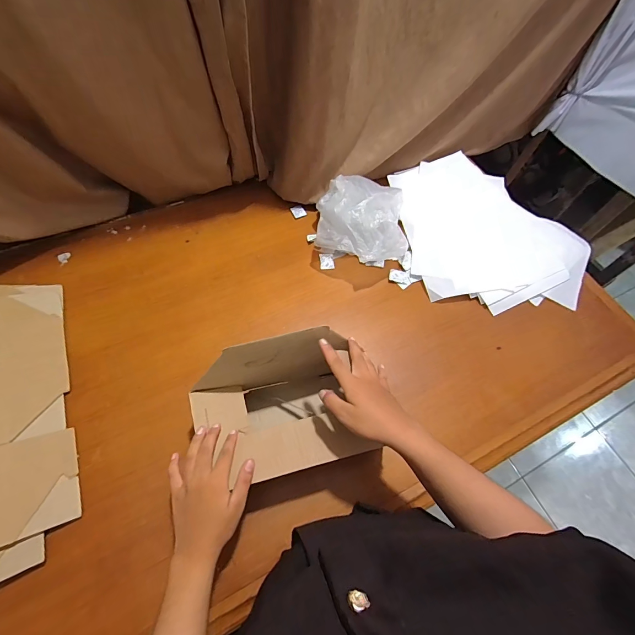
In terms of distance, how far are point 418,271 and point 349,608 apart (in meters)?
0.976

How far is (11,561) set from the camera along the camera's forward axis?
44.8cm

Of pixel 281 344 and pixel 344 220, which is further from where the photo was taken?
pixel 344 220

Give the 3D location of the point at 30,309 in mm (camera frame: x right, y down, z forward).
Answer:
(-520, -14, 612)

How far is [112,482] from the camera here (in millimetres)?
517

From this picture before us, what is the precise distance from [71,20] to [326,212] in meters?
0.443

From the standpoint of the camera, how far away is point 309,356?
0.522m

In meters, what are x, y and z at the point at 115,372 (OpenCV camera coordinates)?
(-0.356, 0.098, 0.596)

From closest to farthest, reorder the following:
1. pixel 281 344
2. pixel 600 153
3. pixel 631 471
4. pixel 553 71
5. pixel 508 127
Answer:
pixel 281 344, pixel 553 71, pixel 508 127, pixel 600 153, pixel 631 471

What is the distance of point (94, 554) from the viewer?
1.553ft

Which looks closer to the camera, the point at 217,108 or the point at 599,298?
the point at 217,108

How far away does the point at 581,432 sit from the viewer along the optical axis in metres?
1.282

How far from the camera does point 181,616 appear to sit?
33.5 cm

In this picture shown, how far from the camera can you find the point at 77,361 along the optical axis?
1.945 feet

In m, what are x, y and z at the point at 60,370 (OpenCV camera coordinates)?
(-0.439, 0.091, 0.578)

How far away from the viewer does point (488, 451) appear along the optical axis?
564 millimetres

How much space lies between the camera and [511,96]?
31.27 inches

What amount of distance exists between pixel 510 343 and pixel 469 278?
37.2cm

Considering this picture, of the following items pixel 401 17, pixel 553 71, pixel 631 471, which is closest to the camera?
pixel 401 17

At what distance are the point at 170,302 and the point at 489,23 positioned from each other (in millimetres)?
804

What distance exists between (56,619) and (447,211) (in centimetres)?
113.1

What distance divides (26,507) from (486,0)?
3.606ft

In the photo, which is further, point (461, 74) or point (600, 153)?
point (600, 153)
